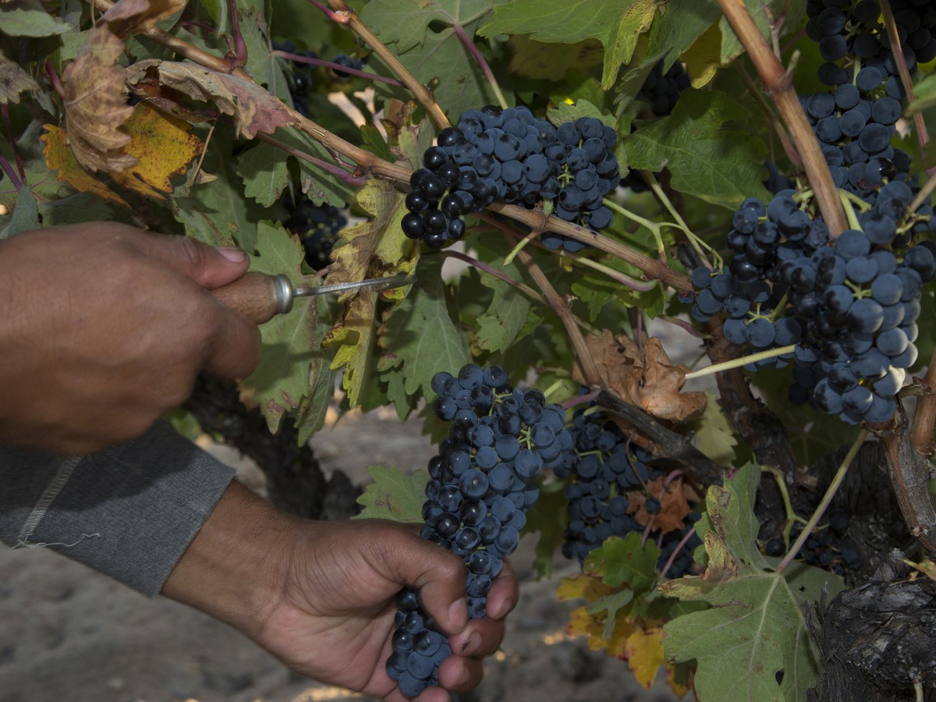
Q1. Determine the physical width of the pruning knife. Give it in cm. Leave out the unit.
A1. 2.1

Q2. Which item takes up more length in the real world, the grape bunch @ (512, 173) or the brown dried leaf @ (218, 93)?
A2. grape bunch

Q3. Grasp planning: width of the grape bunch @ (512, 173)? Give it in cm. Leave out the unit.
A3. 8.4

